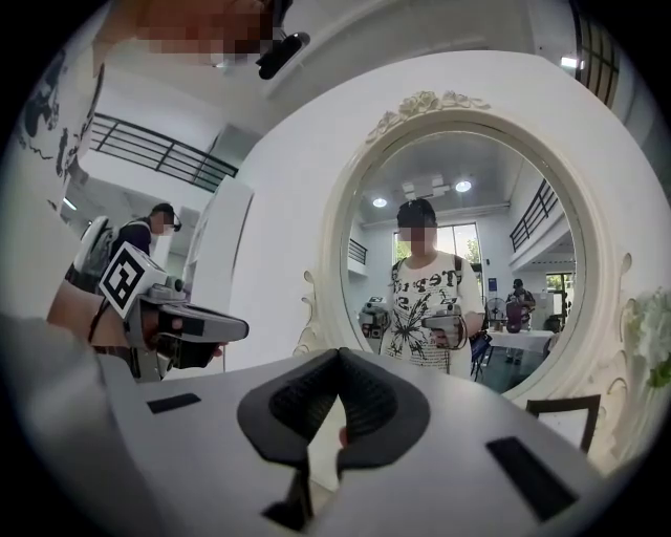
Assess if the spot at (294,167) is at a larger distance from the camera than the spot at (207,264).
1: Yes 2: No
2
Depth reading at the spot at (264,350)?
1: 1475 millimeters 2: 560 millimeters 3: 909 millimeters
2
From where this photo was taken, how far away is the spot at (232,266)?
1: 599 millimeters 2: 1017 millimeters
2
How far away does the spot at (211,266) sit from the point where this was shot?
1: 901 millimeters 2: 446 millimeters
1
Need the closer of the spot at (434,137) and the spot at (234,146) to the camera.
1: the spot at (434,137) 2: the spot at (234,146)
1
